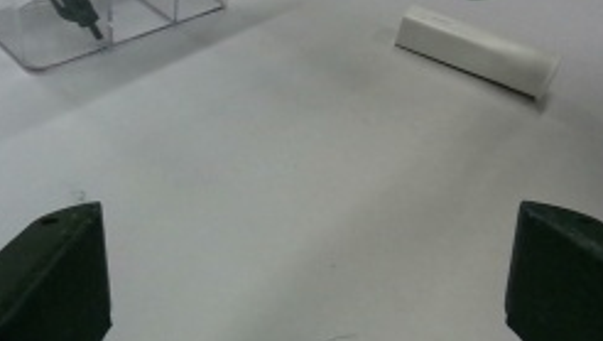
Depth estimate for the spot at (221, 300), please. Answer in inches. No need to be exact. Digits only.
7

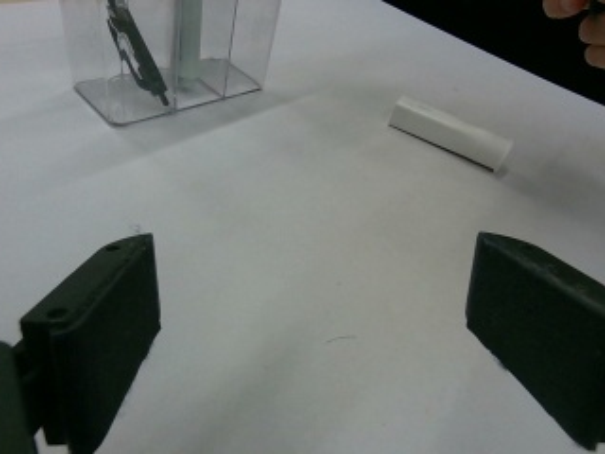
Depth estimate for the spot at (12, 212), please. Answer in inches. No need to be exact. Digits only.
7

